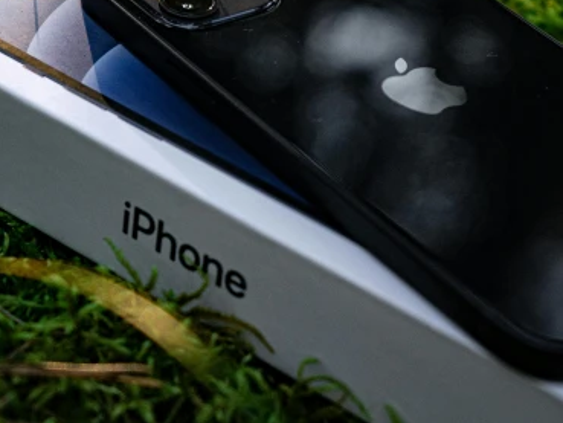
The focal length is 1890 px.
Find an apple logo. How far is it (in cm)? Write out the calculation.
Pixel: (421, 90)
Edge pixels: (383, 81), (464, 101)
Size in the image = √((464 − 383)² + (101 − 81)²) = 83 px
True size ≈ 1.6 cm
Depth = focal length × true size ÷ size in the image = 1890 × 1.6 ÷ 83 = 36.4 cm
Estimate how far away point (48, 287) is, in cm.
38.1
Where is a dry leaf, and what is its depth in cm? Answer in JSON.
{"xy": [119, 306], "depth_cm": 37.3}
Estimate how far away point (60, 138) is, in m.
0.369
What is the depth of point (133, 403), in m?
0.359
